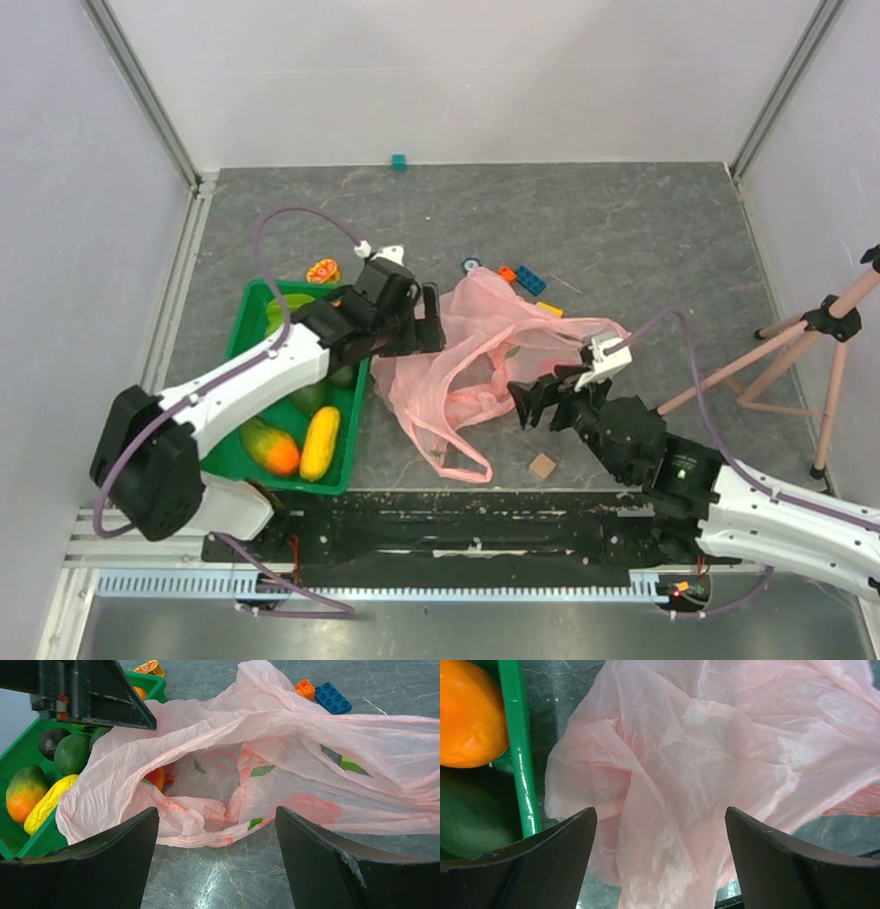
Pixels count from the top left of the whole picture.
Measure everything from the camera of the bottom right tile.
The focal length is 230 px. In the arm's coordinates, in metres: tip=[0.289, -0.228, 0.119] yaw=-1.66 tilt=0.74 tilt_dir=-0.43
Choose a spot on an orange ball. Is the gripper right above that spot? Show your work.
Orange ball: at (466, 712)
Where the gripper would land: (658, 811)
Offset right in the image ~ -0.120 m
Offset up in the image ~ 0.067 m
Image right, in the arm's axes = (cos(yaw), sin(yaw)) = (cos(-1.66), sin(-1.66)) = (-0.089, -0.996)
Image up, in the arm's axes = (-sin(yaw), cos(yaw)) = (0.996, -0.089)
Move = offset right * image right + offset up * image up = -0.120 * (-0.089, -0.996) + 0.067 * (0.996, -0.089) = (0.077, 0.114) m
Target = tip + move = (0.289, -0.228) + (0.077, 0.114) = (0.366, -0.114) m
Length of the move = sqrt(0.077**2 + 0.114**2) = 0.138 m
Lined up (within 0.02 m)? 0.138 >= 0.02, so no
